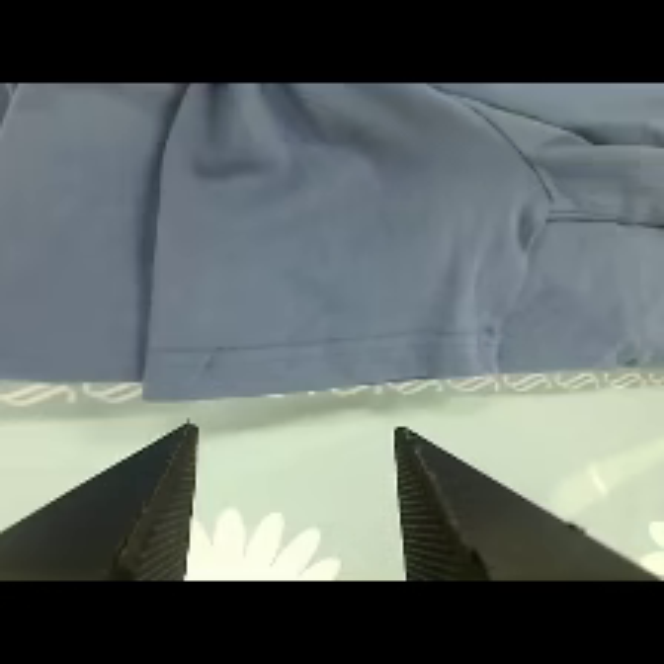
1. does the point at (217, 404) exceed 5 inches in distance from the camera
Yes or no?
yes
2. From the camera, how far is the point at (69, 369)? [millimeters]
283 millimeters
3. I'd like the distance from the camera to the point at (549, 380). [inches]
15.1 inches
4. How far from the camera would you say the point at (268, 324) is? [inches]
12.3 inches
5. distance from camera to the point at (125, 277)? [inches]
11.4 inches
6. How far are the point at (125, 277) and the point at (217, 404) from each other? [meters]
0.067 meters
